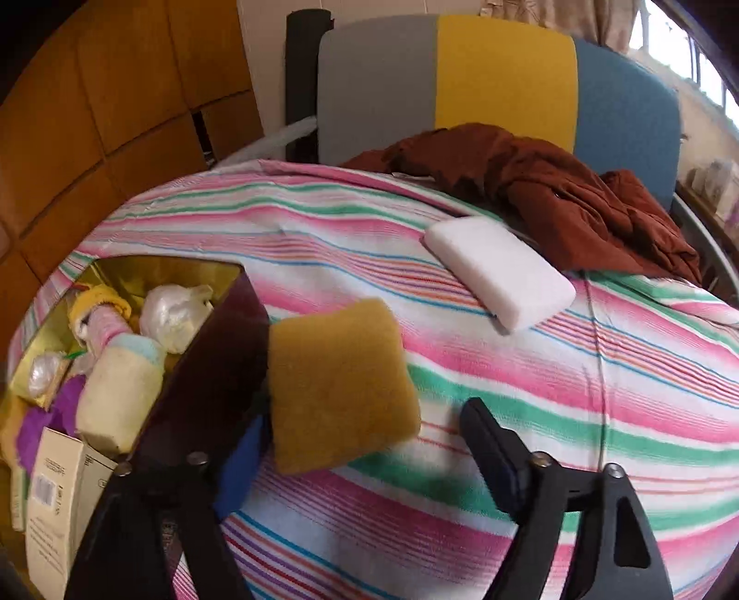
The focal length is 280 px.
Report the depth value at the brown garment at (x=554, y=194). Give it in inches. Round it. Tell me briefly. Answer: I'd estimate 7 inches.
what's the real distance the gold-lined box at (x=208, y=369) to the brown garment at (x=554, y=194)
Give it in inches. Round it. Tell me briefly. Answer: Around 10 inches, point to point.
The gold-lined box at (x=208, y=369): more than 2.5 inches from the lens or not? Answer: Yes.
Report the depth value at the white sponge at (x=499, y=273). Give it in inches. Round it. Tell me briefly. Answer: That's 6 inches.
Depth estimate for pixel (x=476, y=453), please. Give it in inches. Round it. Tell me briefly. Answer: About 4 inches.
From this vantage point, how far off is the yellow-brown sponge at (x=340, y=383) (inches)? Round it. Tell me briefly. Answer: Around 4 inches.
